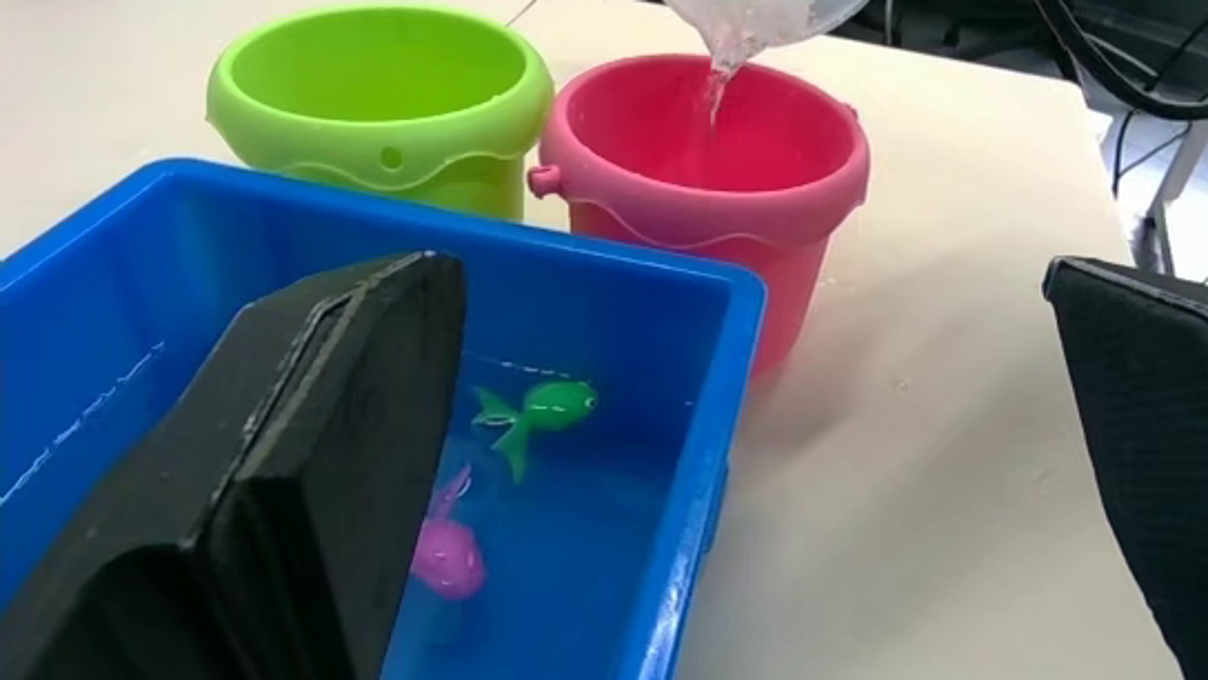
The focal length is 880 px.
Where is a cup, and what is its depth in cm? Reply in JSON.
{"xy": [669, 196], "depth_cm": 28.7}
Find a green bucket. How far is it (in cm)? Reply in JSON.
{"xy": [427, 145], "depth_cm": 30.3}
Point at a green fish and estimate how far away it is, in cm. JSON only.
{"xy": [560, 403], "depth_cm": 29.0}
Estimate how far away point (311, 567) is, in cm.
6.1
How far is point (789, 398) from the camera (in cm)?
35.0
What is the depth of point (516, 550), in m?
0.262
